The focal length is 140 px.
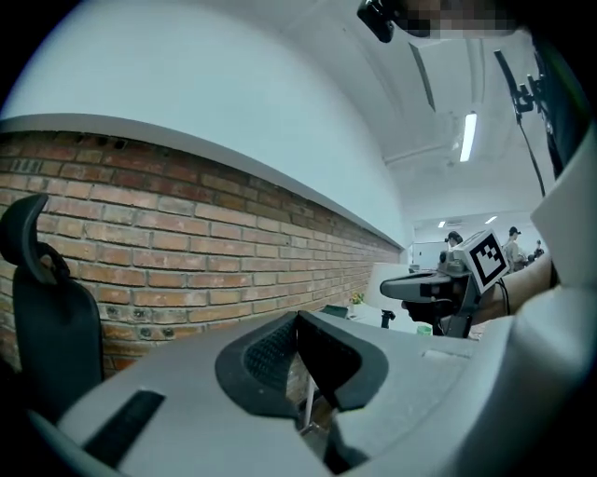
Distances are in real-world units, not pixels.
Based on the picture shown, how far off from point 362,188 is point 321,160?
0.555m

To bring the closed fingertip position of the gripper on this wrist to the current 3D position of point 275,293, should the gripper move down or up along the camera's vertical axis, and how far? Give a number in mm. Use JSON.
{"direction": "down", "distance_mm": 191}

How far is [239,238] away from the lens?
0.520 meters

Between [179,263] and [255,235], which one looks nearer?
[179,263]

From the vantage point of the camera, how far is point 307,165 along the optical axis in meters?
0.598

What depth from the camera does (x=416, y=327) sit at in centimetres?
57.2

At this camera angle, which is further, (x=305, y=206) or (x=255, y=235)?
(x=305, y=206)

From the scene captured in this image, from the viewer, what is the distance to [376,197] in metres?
1.322

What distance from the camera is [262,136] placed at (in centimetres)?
44.0

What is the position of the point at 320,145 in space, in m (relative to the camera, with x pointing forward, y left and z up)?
(0.685, -0.125, 0.514)

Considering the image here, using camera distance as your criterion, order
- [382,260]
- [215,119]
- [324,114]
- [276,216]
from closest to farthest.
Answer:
[215,119], [276,216], [324,114], [382,260]

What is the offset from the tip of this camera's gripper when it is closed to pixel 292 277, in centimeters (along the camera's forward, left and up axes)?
(57.5, 3.3, -13.2)

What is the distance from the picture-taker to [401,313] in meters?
0.795

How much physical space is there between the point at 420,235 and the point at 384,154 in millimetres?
3119

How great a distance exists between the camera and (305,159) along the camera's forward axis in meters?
0.592

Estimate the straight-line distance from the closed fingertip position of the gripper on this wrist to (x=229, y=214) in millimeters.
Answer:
492

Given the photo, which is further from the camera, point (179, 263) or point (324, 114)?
point (324, 114)

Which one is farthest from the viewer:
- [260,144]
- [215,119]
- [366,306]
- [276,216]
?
[366,306]

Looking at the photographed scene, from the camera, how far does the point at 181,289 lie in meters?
0.366

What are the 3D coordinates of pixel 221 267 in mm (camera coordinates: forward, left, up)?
(465, 270, -100)

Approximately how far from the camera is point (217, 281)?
0.450 m

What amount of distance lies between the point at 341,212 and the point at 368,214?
362 millimetres

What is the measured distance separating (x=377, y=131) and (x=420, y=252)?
3.702 metres

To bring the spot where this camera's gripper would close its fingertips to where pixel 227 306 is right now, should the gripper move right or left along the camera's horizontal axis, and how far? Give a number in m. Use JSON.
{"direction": "left", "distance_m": 0.266}

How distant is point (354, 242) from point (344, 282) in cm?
37.5

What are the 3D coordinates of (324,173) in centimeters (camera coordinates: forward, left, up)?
(68.3, -13.7, 34.1)

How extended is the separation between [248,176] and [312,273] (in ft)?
1.958
